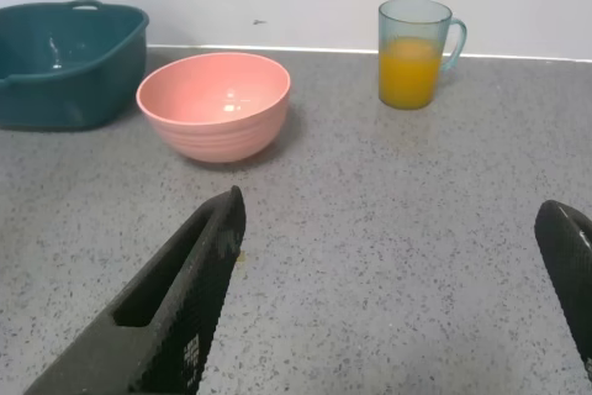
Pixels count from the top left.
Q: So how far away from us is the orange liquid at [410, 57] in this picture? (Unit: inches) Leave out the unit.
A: 18.1
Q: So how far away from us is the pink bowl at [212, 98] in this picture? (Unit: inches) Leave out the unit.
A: 18.0
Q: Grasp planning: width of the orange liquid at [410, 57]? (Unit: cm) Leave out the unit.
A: 7.0
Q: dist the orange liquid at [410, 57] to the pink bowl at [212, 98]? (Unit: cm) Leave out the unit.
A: 23.1
